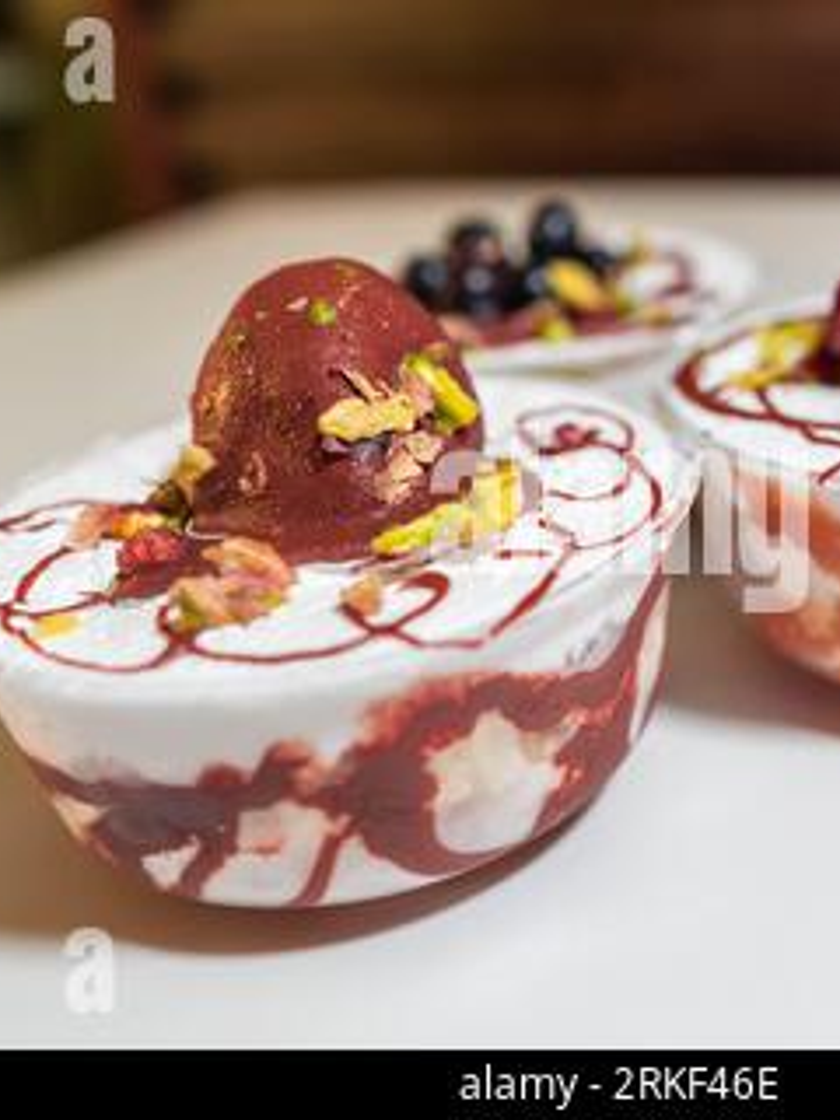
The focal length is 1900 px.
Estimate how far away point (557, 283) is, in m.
0.394
